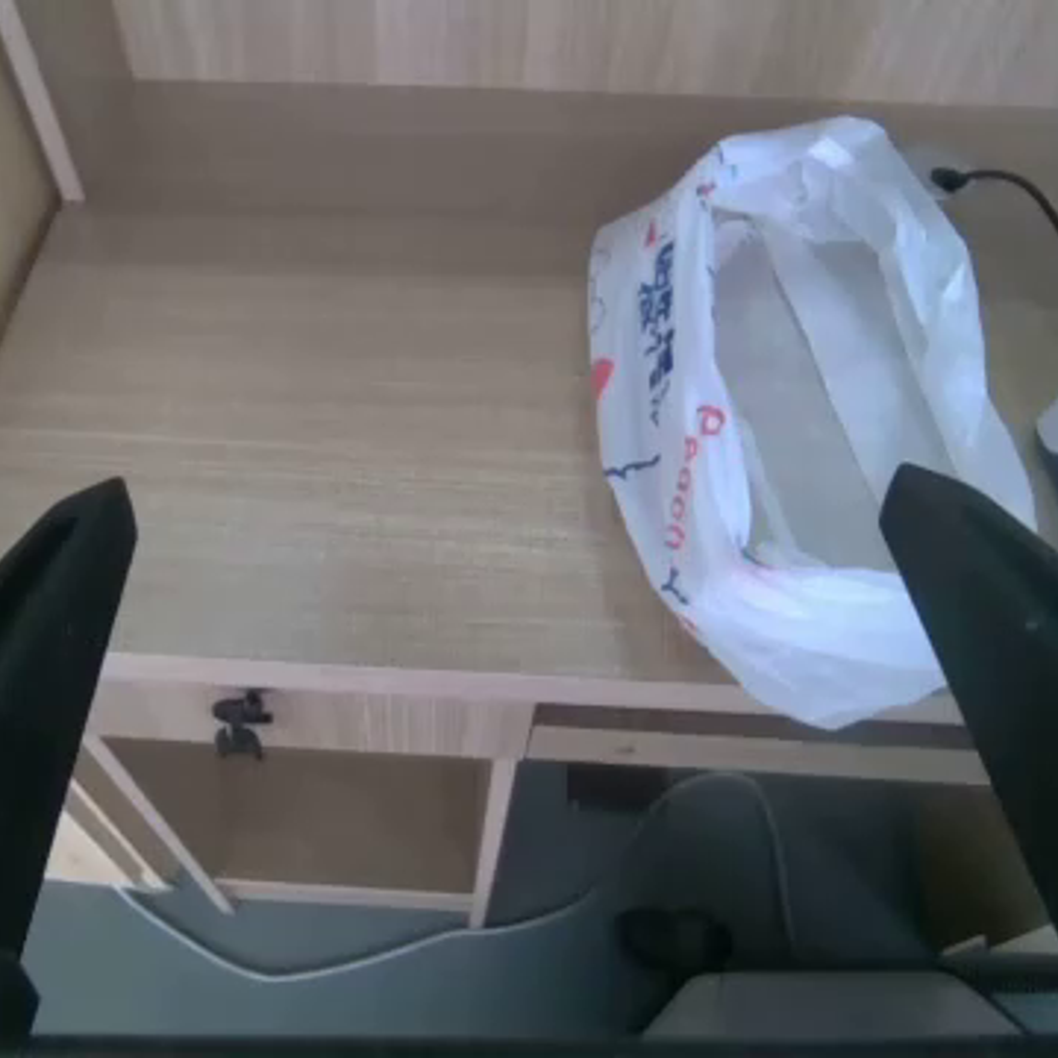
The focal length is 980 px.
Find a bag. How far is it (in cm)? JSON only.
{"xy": [789, 377], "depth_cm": 55.4}
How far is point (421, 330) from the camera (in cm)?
57.9
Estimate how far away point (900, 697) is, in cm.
41.7
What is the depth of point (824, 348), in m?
0.561
